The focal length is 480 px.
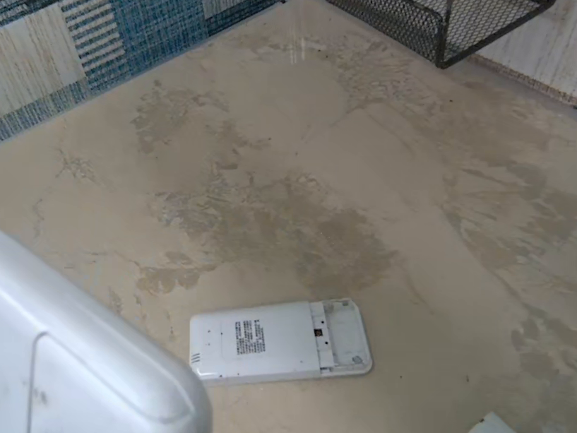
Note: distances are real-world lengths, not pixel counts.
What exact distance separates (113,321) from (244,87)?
0.538m

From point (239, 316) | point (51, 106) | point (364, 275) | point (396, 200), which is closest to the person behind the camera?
point (239, 316)

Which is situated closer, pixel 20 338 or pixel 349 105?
pixel 20 338

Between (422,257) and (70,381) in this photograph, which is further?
(422,257)

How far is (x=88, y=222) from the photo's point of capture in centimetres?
46.5

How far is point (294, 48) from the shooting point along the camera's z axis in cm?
64.5

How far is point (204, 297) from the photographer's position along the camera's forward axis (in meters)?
0.404

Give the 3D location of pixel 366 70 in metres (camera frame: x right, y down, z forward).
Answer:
(0.083, -0.159, 0.598)

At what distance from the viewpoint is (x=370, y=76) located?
0.589 m

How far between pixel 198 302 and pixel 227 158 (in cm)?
17.2

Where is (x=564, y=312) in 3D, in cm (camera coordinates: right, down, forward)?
(18.4, 6.3, 38.9)

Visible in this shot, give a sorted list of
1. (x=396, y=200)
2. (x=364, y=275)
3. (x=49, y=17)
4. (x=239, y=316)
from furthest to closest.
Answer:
1. (x=49, y=17)
2. (x=396, y=200)
3. (x=364, y=275)
4. (x=239, y=316)

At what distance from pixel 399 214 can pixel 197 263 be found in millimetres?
181

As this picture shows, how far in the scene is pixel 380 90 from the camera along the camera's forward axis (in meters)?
0.571

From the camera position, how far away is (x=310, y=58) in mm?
628

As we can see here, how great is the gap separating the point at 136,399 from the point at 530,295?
0.376 meters

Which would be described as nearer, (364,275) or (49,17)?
(364,275)

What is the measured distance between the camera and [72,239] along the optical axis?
1.477ft

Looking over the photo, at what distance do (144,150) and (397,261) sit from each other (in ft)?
0.964

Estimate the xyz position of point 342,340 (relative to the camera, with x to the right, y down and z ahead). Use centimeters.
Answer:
(3.4, 8.4, 36.5)

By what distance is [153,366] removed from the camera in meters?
0.080

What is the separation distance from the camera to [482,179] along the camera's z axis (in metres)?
0.475

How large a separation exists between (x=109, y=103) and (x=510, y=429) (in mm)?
526
